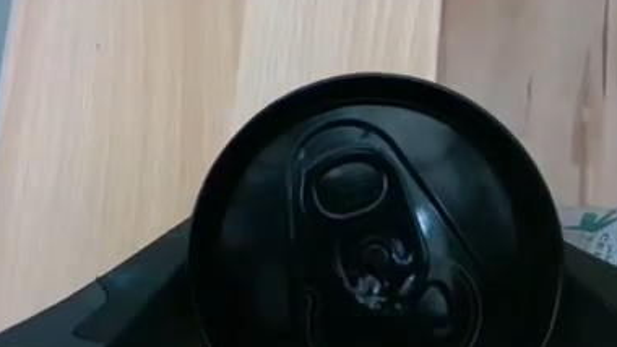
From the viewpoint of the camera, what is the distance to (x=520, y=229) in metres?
0.085

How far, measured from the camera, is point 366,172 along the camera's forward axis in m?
0.085

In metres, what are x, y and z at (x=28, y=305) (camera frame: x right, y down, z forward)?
(-0.120, 0.057, 0.228)

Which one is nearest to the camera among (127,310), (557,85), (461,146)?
(127,310)

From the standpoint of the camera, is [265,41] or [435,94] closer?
[435,94]

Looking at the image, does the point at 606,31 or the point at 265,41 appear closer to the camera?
the point at 265,41

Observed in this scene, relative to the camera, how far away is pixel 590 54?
1.250ft

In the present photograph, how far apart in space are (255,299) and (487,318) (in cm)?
3.6

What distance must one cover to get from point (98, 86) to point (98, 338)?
0.640 ft

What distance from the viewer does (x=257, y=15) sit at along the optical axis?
234mm

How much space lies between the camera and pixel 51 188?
0.230 metres

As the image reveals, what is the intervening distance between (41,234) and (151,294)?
0.185 metres

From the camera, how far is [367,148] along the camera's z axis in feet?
0.282

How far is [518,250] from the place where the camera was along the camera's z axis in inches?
3.32

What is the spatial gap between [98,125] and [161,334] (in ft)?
0.590

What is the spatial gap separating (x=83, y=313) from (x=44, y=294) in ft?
0.615

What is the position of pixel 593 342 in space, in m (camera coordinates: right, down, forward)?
(0.039, 0.023, 0.073)

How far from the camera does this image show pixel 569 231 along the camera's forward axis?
26.9cm

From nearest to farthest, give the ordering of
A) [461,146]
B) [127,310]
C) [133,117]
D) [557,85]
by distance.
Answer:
[127,310] → [461,146] → [133,117] → [557,85]

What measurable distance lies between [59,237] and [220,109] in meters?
0.089

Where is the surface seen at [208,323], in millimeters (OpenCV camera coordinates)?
(-16, 24, 85)

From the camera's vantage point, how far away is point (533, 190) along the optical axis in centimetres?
8.3

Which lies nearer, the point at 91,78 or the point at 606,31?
the point at 91,78
